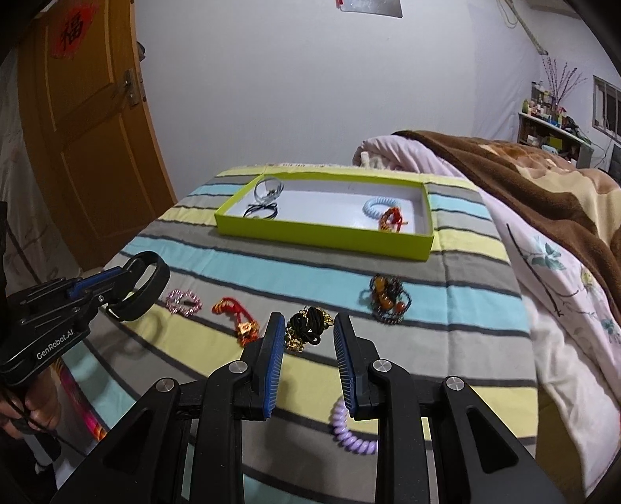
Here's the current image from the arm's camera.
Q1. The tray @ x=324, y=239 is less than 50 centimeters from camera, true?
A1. Yes

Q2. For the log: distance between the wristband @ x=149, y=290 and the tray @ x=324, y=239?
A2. 18.9 centimeters

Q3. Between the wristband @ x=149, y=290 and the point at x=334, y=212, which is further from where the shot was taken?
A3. The point at x=334, y=212

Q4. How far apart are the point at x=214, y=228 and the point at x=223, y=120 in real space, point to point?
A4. 107.9 centimeters

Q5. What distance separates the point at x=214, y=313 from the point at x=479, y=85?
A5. 207.5 centimeters

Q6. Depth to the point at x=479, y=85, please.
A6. 114.1 centimeters

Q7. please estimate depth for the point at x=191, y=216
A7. 39.5 centimeters

